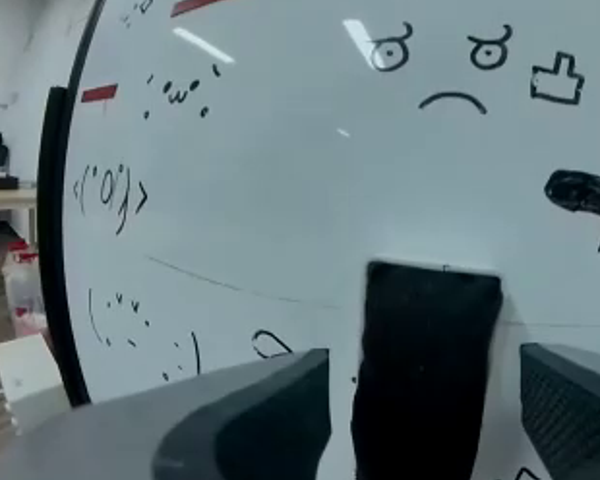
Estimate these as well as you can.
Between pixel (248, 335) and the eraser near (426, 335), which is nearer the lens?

the eraser near (426, 335)

